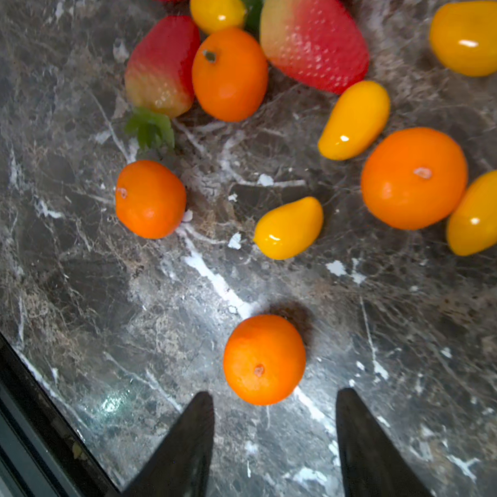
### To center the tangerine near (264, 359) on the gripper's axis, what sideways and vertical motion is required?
left: 0.4 centimetres / down: 2.1 centimetres

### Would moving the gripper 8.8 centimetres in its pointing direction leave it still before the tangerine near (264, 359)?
no

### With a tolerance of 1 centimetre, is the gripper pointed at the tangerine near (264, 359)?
no

